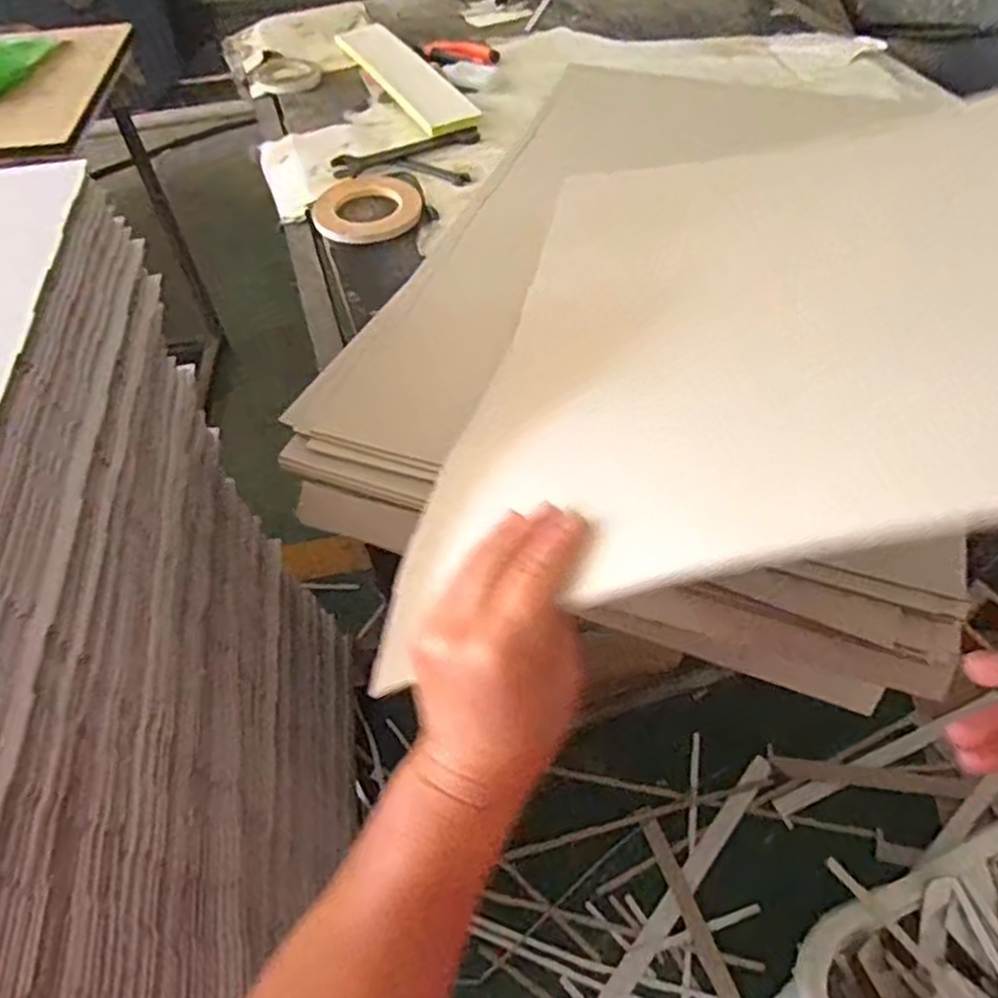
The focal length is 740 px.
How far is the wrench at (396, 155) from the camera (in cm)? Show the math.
Edges: (332, 168), (480, 135)
Real size across the line of sight ≈ 19.5 cm
Size in pixels = sqrt((480 - 332)^2 + (168 - 135)^2) = 152 px
Distance from the camera = focal length * real size / size in pixels = 740 * 19.5 / 152 = 94.9 cm
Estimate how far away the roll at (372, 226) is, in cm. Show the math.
Edges: (311, 220), (423, 199)
Real size across the line of sight ≈ 13.4 cm
Size in pixels = sqrt((423 - 311)^2 + (220 - 199)^2) = 114 px
Distance from the camera = focal length * real size / size in pixels = 740 * 13.4 / 114 = 87.0 cm
